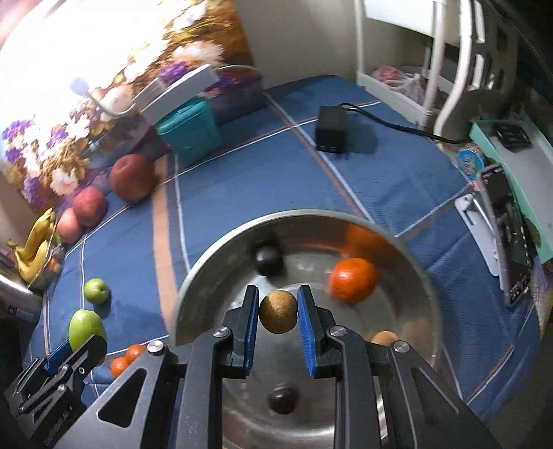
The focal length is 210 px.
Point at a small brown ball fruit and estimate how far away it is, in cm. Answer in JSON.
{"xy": [278, 312], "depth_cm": 11.0}
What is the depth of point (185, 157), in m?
0.279
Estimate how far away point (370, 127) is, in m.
0.268
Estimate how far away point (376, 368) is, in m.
0.062
